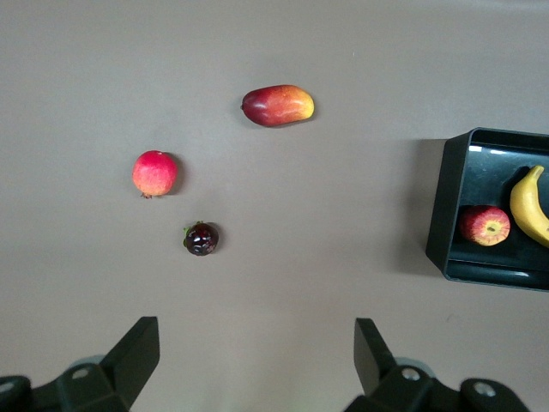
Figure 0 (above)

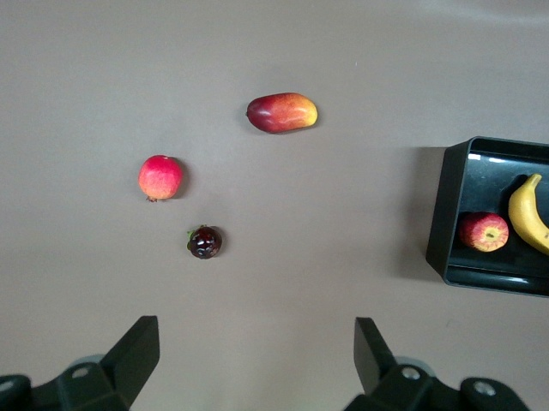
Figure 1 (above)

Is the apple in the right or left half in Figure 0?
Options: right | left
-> right
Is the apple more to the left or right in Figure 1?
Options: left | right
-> right
